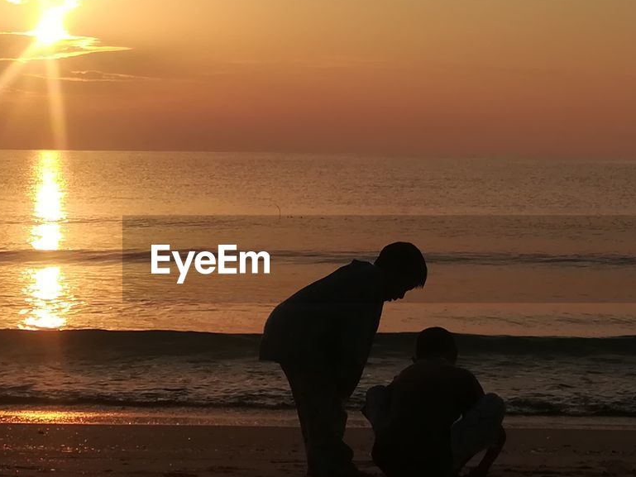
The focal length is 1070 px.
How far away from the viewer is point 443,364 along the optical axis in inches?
249

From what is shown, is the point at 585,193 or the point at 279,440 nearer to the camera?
the point at 279,440

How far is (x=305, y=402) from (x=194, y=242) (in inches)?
1324

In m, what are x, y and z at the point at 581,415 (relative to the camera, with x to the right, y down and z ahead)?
(2.70, 1.82, 11.02)

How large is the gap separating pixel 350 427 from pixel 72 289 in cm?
1548

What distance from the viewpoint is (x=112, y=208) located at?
59525 millimetres

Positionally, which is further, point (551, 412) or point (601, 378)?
point (601, 378)

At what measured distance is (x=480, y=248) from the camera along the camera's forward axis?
36023 mm

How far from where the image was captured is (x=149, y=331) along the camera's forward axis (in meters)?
15.9

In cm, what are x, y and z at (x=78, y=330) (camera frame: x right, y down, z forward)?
(-360, 138, 1594)

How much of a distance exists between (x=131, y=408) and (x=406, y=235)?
32.0 metres

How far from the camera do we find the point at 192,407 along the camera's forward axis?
36.7ft

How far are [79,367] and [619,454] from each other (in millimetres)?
7404

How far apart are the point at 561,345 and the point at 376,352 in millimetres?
2669

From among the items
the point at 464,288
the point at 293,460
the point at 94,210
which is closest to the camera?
the point at 293,460

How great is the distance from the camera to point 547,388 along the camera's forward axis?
40.9 ft

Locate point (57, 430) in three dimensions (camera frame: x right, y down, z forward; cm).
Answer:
(-223, 164, 905)

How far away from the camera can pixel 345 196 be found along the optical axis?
7148cm

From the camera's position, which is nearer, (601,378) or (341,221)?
(601,378)

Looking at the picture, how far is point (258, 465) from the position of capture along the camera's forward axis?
7.55 m

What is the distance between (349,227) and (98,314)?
2630 cm

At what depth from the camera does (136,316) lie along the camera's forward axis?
19607 mm

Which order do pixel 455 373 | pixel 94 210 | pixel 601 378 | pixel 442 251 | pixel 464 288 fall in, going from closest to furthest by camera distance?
1. pixel 455 373
2. pixel 601 378
3. pixel 464 288
4. pixel 442 251
5. pixel 94 210
